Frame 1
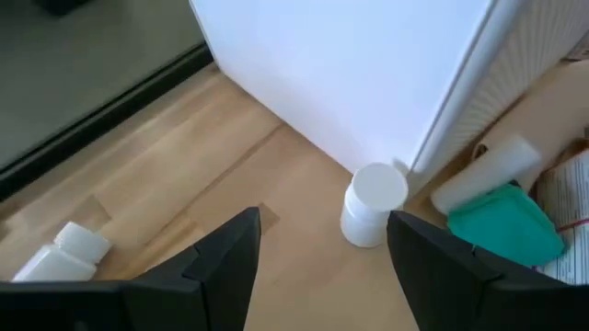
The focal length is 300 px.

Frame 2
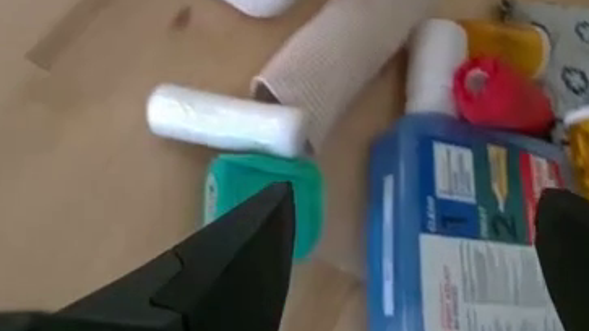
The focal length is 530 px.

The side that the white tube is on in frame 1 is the right.
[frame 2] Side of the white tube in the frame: left.
